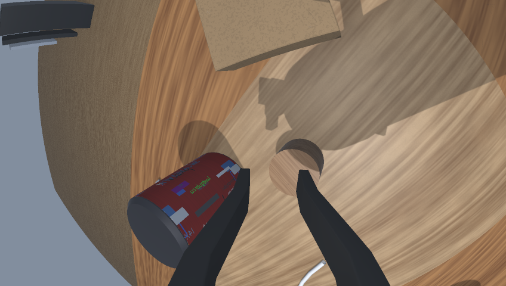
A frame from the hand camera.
How far from the camera would you say the can at x=181, y=205 is? Tell me briefly.
=> Roughly 15.2 cm.
How far from the camera would you say the cylinder at x=295, y=161 is? Tell me briefly.
=> Roughly 17.2 cm.
How far from the camera would you say pixel x=380, y=55 is? Tell me briefly.
=> Roughly 14.3 cm.
How far from the camera would you say pixel x=428, y=7 is? Tell me briefly.
=> Roughly 11.1 cm.
How far from the camera would you say pixel x=218, y=129 is? Tell me briefly.
=> Roughly 22.8 cm.
In camera terms, does the TCP go up or down to point at the can at x=181, y=205? Tell me briefly.
=> Down.
Left of the end effector or right of it, where's the cylinder at x=295, y=161? Tell me briefly.
=> Right for the cylinder at x=295, y=161.
Please report the left/right offset of the can at x=181, y=205 from the gripper. Tell me briefly.
=> From here, 6.7 cm left.
